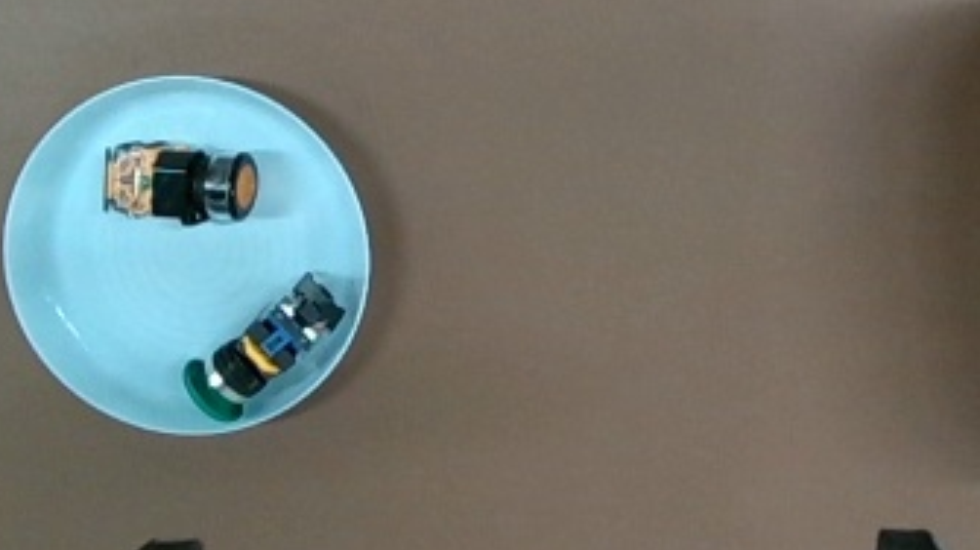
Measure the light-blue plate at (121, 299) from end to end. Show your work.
Physical size ~ 18.5 cm
Opposite edges: (4, 255), (370, 255)
Size in the image = 370 - 4 = 366 px
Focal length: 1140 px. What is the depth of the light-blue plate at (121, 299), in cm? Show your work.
Depth = focal length * physical size / size in the image = 1140 * 18.5 / 366 = 57.6 cm
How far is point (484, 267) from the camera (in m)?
0.589
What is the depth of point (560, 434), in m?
0.599
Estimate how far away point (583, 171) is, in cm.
58.4
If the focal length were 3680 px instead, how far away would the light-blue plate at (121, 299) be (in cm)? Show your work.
Depth = focal length * physical size / size in the image = 3680 * 18.5 / 366 = 186.0 cm
